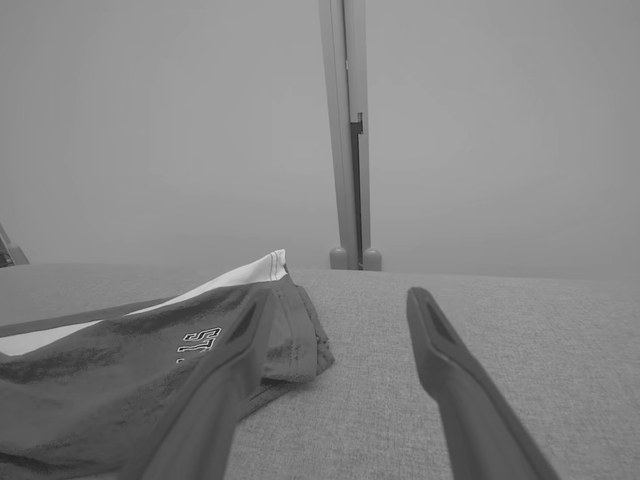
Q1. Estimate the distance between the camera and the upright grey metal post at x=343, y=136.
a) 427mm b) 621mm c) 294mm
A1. b)

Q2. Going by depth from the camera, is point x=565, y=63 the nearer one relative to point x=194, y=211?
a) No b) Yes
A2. b)

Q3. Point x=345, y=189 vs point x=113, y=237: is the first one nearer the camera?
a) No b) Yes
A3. b)

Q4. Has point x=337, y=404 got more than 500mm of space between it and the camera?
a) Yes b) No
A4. b)

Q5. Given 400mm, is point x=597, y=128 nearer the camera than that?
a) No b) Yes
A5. a)

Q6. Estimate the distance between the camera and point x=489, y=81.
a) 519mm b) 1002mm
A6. a)

